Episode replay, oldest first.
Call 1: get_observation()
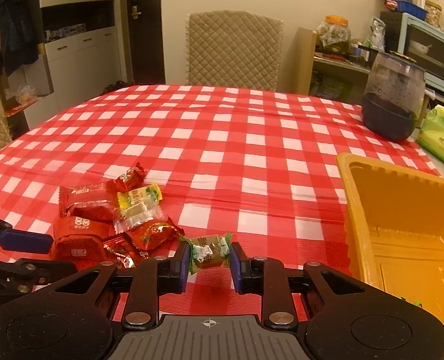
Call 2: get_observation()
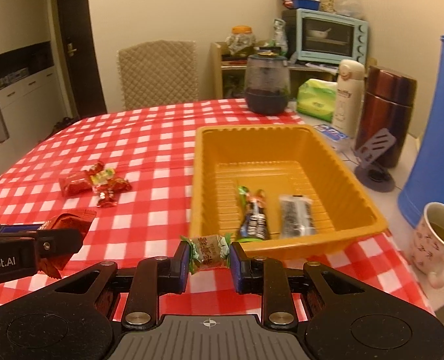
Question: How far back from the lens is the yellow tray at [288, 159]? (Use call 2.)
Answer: 44.6 cm

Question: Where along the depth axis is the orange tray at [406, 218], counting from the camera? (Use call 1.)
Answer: 20.8 cm

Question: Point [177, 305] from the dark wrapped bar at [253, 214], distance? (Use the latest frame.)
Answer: 14.4 cm

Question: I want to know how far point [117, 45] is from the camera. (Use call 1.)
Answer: 250.2 cm

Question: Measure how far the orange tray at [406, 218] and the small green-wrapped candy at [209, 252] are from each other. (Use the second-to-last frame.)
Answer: 22.1 cm

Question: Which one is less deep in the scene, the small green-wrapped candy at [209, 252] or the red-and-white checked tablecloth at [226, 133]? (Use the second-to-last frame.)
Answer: the small green-wrapped candy

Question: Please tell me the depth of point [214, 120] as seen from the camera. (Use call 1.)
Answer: 39.4 cm

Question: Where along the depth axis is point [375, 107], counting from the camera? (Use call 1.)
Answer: 38.0 cm

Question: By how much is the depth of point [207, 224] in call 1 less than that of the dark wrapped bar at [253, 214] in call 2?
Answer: 8.0 cm

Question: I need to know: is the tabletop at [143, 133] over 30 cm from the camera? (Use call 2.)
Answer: yes

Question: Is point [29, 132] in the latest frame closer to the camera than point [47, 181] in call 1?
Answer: no

